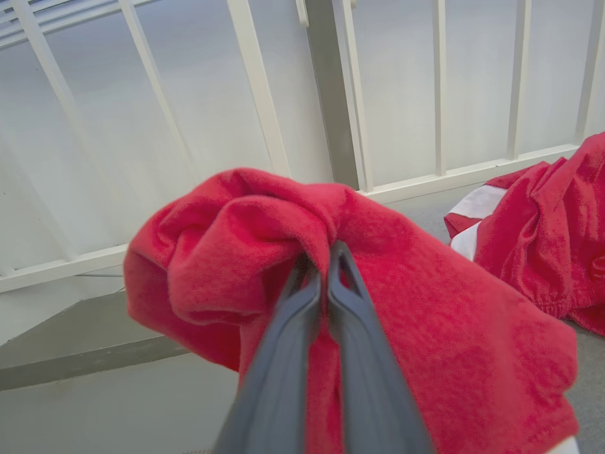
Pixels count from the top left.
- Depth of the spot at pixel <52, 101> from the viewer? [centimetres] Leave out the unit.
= 80.9
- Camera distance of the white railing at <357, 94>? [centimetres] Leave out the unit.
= 65.0
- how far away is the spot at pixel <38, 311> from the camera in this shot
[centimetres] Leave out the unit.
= 89.6
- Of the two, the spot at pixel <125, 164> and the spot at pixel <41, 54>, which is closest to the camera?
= spot at pixel <41, 54>
